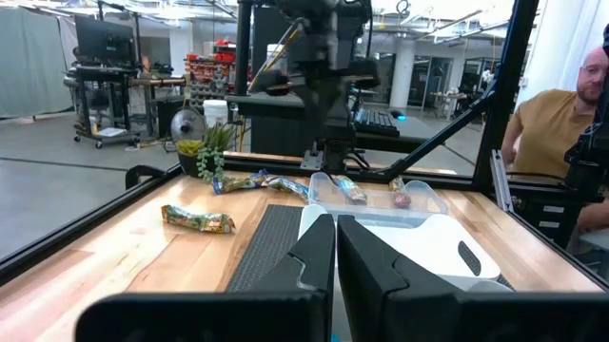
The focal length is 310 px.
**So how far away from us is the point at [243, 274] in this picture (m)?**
0.388 m

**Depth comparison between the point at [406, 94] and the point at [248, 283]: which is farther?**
The point at [406, 94]

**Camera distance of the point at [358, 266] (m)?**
0.075 m

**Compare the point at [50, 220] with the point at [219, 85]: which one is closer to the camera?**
The point at [50, 220]

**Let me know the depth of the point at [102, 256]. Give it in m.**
0.409 m

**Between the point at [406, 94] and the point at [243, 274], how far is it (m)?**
4.326 m

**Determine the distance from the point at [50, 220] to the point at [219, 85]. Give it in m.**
2.721 m

